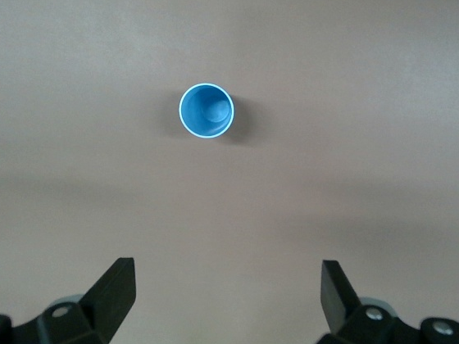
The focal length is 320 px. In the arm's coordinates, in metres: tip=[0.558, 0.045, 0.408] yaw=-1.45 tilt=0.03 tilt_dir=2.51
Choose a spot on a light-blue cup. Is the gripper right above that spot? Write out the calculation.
Light-blue cup: at (206, 110)
Going straight down, the gripper lands at: (248, 153)
Offset right in the picture ≈ -0.070 m
Offset up in the picture ≈ 0.076 m
Picture right, in the arm's axes = (cos(yaw), sin(yaw)) = (cos(-1.45), sin(-1.45)) = (0.121, -0.993)
Picture up, in the arm's axes = (-sin(yaw), cos(yaw)) = (0.993, 0.121)
Move = offset right × picture right + offset up × picture up = -0.070 × (0.121, -0.993) + 0.076 × (0.993, 0.121) = (0.067, 0.079) m
New position = tip + move = (0.558, 0.045) + (0.067, 0.079) = (0.625, 0.124) m
Length of the move = √(0.067² + 0.079²) = 0.104 m
Lined up (within 0.02 m)? 0.104 ≥ 0.02, so no
